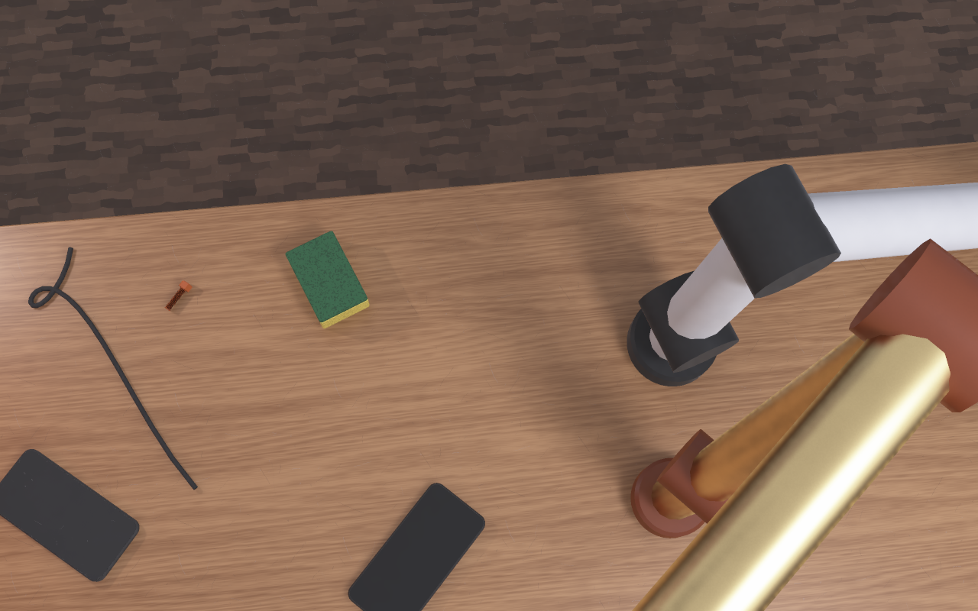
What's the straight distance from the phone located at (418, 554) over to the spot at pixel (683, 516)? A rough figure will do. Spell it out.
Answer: twenty-nine centimetres
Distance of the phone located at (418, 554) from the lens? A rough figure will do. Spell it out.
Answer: one hundred thirteen centimetres
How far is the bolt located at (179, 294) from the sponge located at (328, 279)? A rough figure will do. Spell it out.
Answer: eighteen centimetres
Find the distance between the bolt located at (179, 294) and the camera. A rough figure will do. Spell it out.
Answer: one hundred twenty centimetres
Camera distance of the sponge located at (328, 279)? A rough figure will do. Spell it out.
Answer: one hundred eighteen centimetres
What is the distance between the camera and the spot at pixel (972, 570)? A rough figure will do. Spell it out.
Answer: one hundred fourteen centimetres
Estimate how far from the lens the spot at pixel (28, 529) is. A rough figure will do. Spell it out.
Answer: one hundred twelve centimetres
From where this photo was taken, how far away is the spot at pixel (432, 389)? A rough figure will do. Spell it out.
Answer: one hundred eighteen centimetres
